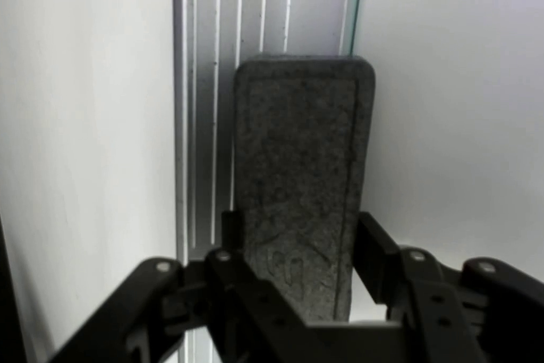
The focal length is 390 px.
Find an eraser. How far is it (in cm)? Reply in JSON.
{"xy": [299, 159], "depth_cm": 13.8}
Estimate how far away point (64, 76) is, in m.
0.44
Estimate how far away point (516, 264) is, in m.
0.14
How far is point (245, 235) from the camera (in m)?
0.15
